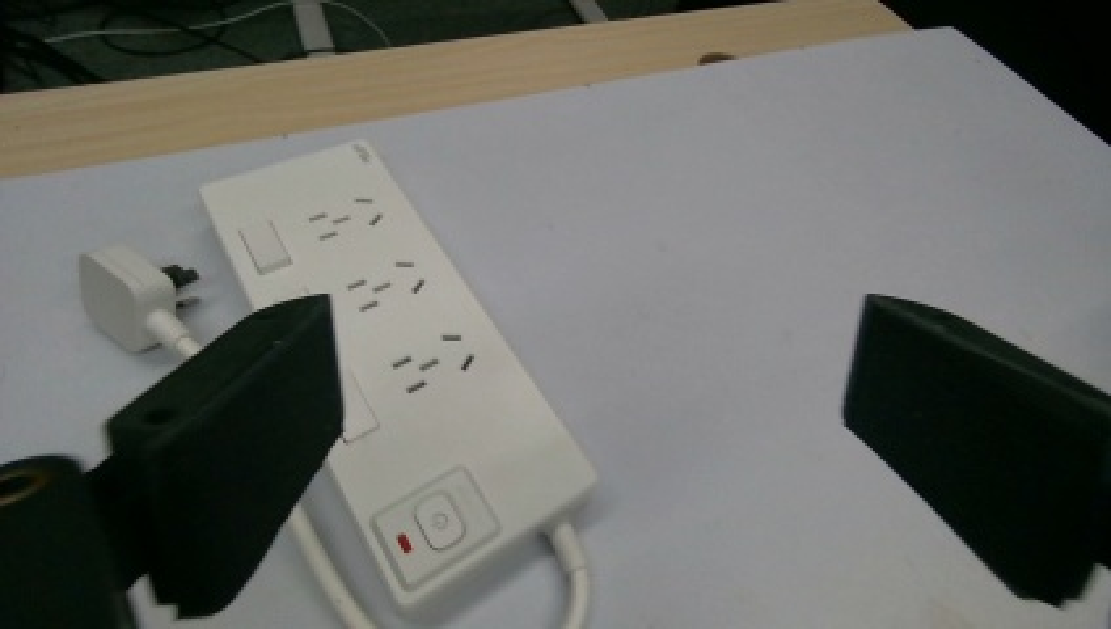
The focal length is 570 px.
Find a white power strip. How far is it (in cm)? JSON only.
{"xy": [457, 462], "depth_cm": 21.4}
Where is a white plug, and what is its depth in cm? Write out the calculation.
Location: (129, 292)
Opposite edges: (138, 255), (138, 349)
Size in pixels = 349 − 255 = 94 px
True size ≈ 3.9 cm
Distance from the camera = focal length × true size ÷ size in pixels = 570 × 3.9 ÷ 94 = 23.6 cm
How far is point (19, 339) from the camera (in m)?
0.237
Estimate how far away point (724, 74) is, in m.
0.424
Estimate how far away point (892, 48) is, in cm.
48.9
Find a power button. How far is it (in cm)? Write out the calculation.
Location: (441, 525)
Opposite edges: (425, 498), (452, 543)
Size in pixels = √((452 − 425)² + (543 − 498)²) = 52 px
True size ≈ 1.8 cm
Distance from the camera = focal length × true size ÷ size in pixels = 570 × 1.8 ÷ 52 = 19.7 cm
